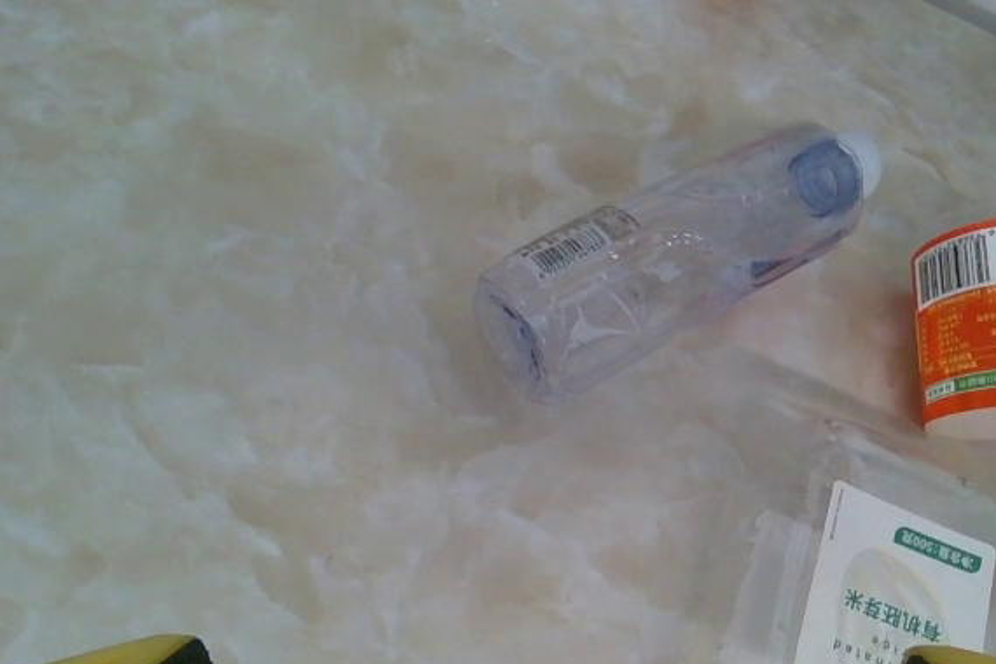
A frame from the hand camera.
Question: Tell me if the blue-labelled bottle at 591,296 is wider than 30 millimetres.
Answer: Yes

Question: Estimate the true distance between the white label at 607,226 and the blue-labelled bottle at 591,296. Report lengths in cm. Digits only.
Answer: 2.7

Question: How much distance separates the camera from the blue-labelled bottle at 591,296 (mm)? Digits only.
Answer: 226

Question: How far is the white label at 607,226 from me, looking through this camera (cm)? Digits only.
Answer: 23.4

